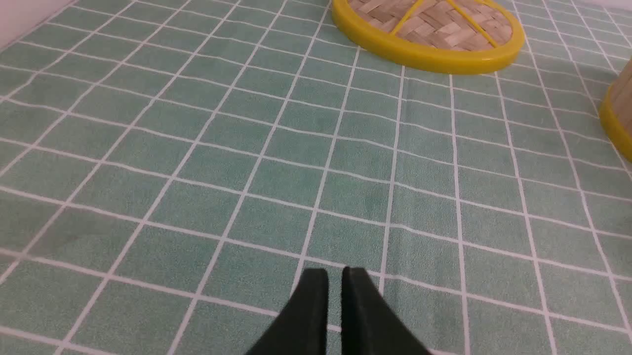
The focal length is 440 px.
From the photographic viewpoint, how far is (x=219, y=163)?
1.054ft

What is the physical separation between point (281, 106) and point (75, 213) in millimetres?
181

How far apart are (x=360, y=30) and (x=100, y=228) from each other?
0.327 meters

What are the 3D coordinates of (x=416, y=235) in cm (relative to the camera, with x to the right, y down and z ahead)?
(6.6, 3.5, 29.6)

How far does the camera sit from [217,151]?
0.330 metres

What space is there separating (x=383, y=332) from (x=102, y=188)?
0.258 m

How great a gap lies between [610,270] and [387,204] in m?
0.152

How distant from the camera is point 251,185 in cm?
30.9

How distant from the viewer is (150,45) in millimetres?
424

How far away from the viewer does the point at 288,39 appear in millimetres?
470

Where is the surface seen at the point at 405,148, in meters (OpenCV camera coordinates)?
(0.071, -0.028, 0.363)

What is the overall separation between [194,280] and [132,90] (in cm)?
19.5

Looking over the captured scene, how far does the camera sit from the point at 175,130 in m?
0.341

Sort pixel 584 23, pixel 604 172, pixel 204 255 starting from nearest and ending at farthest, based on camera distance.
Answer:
1. pixel 204 255
2. pixel 604 172
3. pixel 584 23

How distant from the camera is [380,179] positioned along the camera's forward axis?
332 mm

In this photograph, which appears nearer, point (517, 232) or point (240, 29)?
point (517, 232)

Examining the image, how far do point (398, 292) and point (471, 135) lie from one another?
7.35 inches

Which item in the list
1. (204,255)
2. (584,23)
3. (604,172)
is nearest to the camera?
(204,255)

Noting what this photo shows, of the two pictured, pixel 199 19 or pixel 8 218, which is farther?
pixel 199 19

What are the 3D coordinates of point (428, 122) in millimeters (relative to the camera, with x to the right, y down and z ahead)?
(97, -54, 394)

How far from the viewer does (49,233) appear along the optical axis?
26.0cm

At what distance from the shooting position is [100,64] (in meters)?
0.390

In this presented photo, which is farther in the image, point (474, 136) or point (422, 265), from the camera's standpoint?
point (474, 136)
